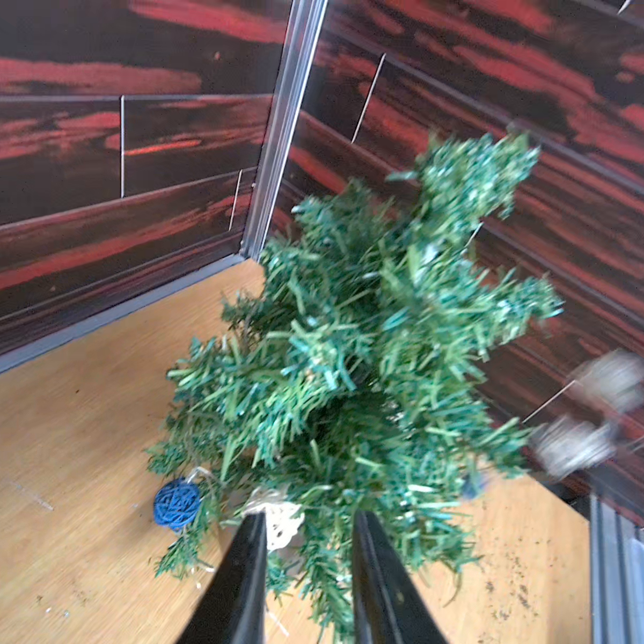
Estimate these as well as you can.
Estimate the blue woven ball seen at <178, 499>'s real width, not how big it looks in the image. 30 mm
I'm wondering how far the blue woven ball seen at <178, 499> is from the small tree seen at <329, 405>. 123 mm
How far is the blue woven ball seen at <178, 499> from where the picture was taken? 242 mm
